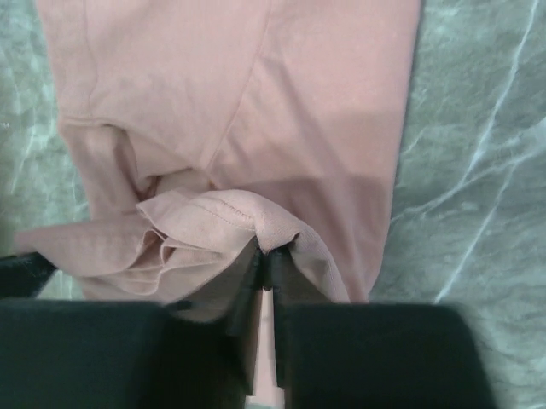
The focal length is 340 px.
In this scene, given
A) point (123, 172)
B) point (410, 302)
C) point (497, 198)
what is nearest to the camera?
point (497, 198)

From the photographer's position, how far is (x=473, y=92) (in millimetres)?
175

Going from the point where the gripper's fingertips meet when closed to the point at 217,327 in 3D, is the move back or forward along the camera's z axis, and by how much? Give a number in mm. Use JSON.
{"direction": "back", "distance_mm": 105}

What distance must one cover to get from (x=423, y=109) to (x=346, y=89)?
1.73 inches

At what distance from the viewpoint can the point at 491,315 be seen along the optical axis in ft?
0.66

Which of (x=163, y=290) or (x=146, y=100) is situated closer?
(x=163, y=290)

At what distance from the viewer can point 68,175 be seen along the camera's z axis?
28.9 centimetres

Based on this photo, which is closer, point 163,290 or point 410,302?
point 163,290

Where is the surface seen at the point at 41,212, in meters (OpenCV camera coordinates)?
(-0.225, 0.009, 0.313)

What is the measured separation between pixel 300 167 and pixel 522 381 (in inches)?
7.46

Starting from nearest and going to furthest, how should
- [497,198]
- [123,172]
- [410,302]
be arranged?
[497,198]
[410,302]
[123,172]

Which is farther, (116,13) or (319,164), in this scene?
(116,13)

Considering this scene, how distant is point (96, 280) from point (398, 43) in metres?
0.23

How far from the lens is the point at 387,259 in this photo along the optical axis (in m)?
0.21

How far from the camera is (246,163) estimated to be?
0.706 feet

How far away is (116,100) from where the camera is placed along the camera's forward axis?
228mm

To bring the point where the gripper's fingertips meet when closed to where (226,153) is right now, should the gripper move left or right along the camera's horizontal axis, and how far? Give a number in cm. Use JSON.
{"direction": "left", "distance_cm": 2.9}

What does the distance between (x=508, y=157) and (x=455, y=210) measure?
3.8cm

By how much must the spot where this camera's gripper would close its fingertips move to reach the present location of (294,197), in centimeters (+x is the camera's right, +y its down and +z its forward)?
(1.5, -2.2, 6.0)

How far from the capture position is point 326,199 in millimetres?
203

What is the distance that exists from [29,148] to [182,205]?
21.4cm

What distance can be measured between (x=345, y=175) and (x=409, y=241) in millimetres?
58

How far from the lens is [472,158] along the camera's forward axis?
0.18 meters

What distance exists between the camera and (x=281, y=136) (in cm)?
20.4

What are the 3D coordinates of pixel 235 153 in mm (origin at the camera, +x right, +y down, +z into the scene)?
(-28, -32, 216)

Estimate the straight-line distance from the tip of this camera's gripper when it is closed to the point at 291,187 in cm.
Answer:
6.7

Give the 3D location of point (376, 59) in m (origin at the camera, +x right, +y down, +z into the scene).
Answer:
(0.054, -0.080, 0.185)
